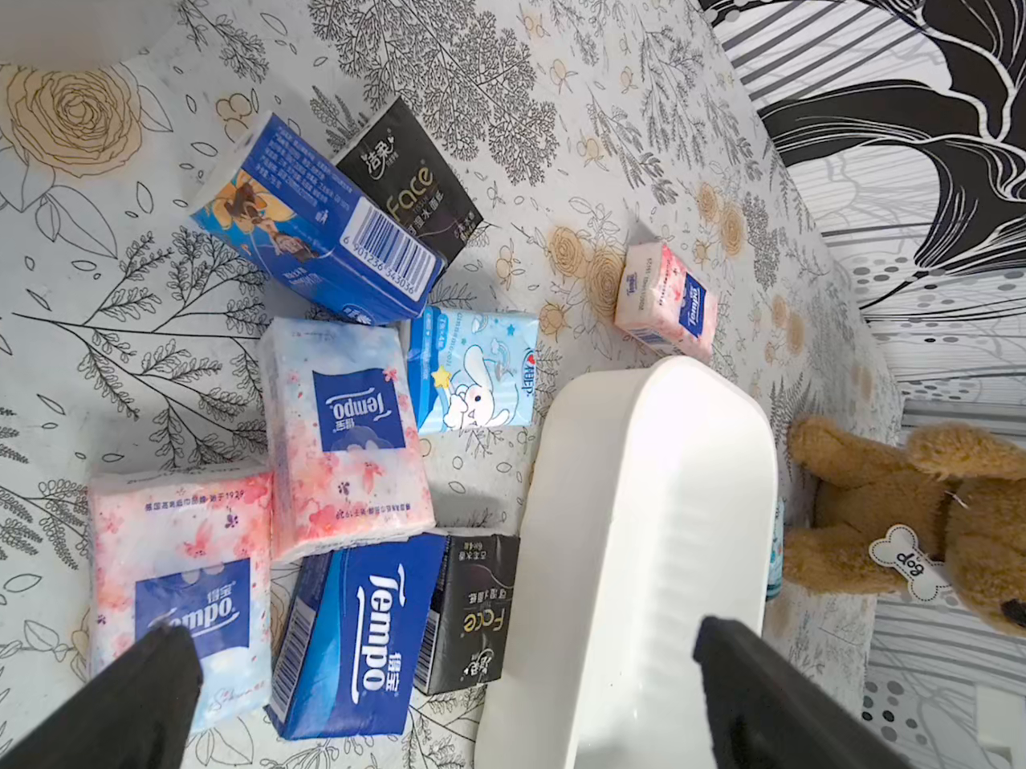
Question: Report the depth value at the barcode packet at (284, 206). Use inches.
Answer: 6.4 inches

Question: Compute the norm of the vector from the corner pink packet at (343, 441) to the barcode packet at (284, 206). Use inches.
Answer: 2.9 inches

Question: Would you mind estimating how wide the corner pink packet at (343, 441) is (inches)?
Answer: 2.1 inches

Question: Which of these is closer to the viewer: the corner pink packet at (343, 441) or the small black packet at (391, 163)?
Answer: the corner pink packet

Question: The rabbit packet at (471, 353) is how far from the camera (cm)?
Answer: 23.5 centimeters

